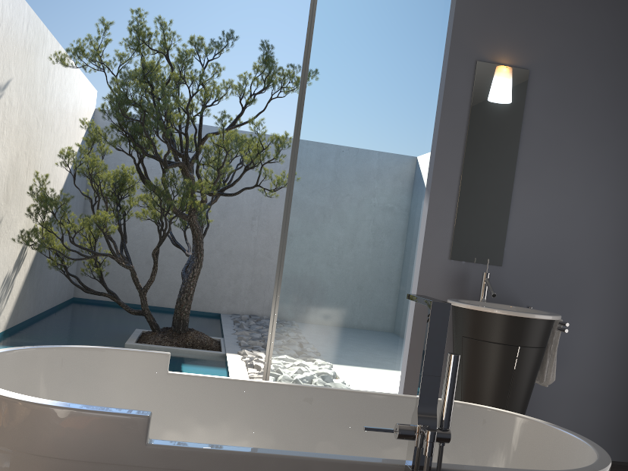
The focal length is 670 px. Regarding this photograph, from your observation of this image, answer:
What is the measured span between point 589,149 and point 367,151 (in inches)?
57.8

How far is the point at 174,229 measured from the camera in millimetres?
9913

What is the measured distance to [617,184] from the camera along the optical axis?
450 centimetres

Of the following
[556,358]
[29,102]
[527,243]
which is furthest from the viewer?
[29,102]

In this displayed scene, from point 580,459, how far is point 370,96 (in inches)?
106

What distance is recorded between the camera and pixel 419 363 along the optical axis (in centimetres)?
429

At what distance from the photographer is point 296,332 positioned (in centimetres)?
429

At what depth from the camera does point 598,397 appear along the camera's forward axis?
177 inches

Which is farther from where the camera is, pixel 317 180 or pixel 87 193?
pixel 87 193

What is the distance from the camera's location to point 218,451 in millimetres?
1691

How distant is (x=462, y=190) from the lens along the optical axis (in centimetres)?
432

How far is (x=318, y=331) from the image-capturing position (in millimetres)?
4307

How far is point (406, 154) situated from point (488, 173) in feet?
1.76

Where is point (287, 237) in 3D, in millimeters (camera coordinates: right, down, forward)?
(-167, 11, 4274)

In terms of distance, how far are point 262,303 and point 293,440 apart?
299 inches

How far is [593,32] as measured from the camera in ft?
14.6

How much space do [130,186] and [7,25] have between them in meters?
2.28

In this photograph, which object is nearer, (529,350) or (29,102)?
(529,350)

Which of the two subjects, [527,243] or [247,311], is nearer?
[527,243]

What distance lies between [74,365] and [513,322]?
2.32 metres

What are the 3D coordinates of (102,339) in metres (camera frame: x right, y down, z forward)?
(-2.19, 1.08, 6.86)

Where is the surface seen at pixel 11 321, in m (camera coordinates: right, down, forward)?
(-3.01, 0.85, 6.60)

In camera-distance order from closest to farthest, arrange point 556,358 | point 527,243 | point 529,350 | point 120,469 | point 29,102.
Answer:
1. point 120,469
2. point 529,350
3. point 556,358
4. point 527,243
5. point 29,102
